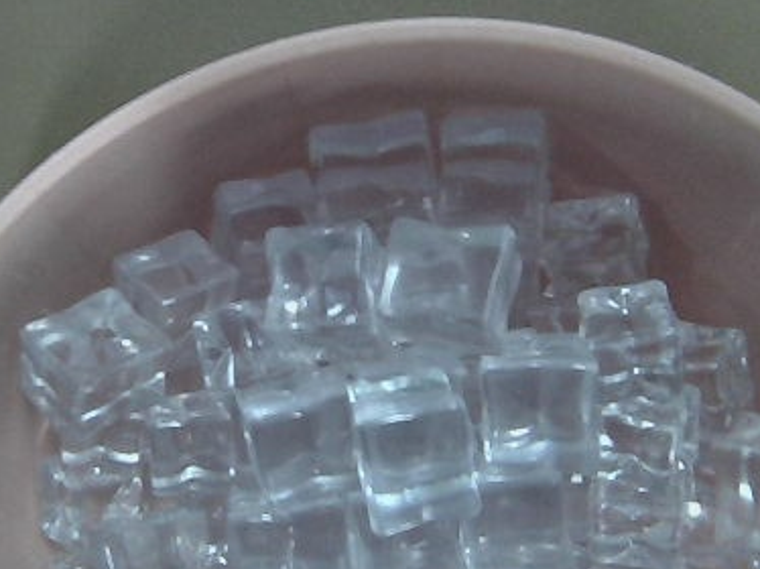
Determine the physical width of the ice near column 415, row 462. 0.024 metres
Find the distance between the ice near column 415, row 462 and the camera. 0.193 metres
